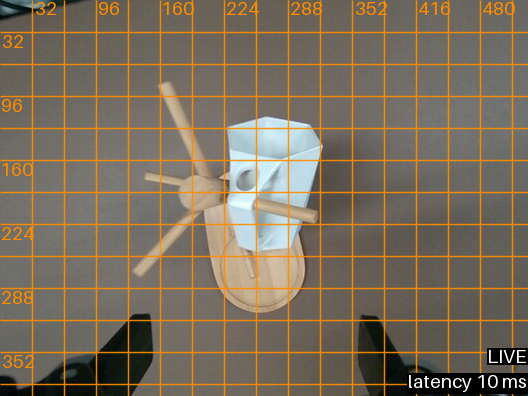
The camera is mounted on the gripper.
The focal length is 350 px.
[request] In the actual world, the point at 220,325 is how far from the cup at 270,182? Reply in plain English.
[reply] Around 0.350 m, point to point.
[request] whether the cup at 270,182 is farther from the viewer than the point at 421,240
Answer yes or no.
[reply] no
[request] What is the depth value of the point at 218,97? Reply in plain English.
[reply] Depth: 0.534 m.
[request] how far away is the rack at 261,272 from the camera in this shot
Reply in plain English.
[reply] The camera is 0.529 m from the rack at 261,272.
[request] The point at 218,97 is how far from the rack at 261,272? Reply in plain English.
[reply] Straight line: 0.271 m.
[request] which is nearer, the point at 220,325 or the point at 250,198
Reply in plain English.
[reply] The point at 250,198.
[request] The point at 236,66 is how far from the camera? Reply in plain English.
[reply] Looks like 0.530 m.
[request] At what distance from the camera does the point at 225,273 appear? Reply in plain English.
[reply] About 0.533 m.
